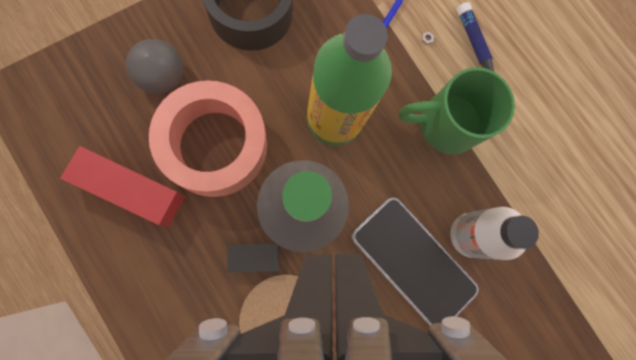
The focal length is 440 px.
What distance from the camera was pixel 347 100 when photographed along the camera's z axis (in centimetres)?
35.4

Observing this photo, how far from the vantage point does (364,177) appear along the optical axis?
49.6 centimetres

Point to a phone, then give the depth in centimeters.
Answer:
(414,263), 47.8 centimeters

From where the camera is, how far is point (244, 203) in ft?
1.584

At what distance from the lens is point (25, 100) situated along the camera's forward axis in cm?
48.3

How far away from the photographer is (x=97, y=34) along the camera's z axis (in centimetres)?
49.9

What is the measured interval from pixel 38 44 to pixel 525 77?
1132 mm

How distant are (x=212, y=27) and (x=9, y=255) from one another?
2.808ft

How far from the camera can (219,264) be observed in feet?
1.548

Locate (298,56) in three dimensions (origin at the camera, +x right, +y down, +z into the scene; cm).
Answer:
(-2.3, -14.5, 51.2)

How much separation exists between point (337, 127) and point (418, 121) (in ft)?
0.375

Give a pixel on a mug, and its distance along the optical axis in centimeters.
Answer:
(470, 108), 51.3 centimeters

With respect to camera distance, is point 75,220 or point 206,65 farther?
point 206,65

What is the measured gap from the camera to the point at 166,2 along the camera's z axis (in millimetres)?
511

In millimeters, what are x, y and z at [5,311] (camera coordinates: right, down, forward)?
(-703, 295, 1011)

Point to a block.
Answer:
(252, 258)

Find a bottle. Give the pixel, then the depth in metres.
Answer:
(303,205), 0.265 metres

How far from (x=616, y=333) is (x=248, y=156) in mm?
457

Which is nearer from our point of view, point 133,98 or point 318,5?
point 133,98

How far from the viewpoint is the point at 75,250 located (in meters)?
0.464
